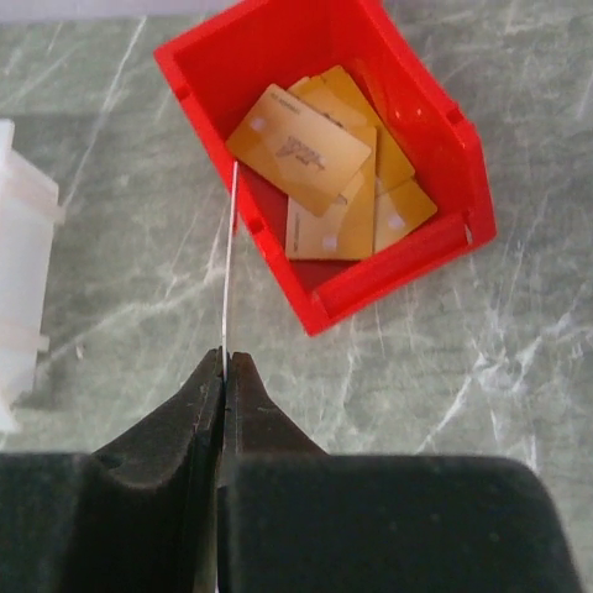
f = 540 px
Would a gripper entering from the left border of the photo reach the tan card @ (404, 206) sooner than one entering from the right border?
No
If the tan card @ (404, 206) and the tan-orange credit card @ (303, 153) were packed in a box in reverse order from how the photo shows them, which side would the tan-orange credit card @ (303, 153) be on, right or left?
Right
